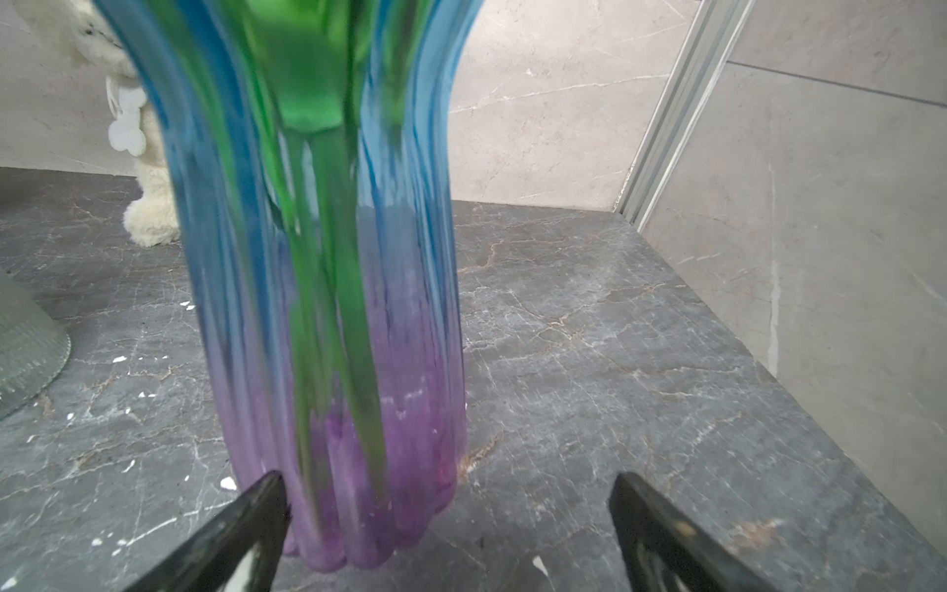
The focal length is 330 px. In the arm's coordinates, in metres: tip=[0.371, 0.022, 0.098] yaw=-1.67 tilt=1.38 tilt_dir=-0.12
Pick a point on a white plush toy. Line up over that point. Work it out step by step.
White plush toy: at (149, 204)
Going straight down, the gripper lands at: (434, 583)
Error right in the image: about -0.267 m
Error up in the image: about 0.227 m
Image right, in the arm's axes = (cos(yaw), sin(yaw)) = (cos(-1.67), sin(-1.67)) = (-0.099, -0.995)
Image up, in the arm's axes = (-sin(yaw), cos(yaw)) = (0.995, -0.099)
Move = error right * image right + error up * image up = -0.267 * (-0.099, -0.995) + 0.227 * (0.995, -0.099) = (0.252, 0.243) m
New position = tip + move = (0.371, 0.022) + (0.252, 0.243) = (0.623, 0.265) m
Distance to move = sqrt(0.252^2 + 0.243^2) = 0.350 m
Lined up to begin with (within 0.02 m)? 0.350 >= 0.02, so no
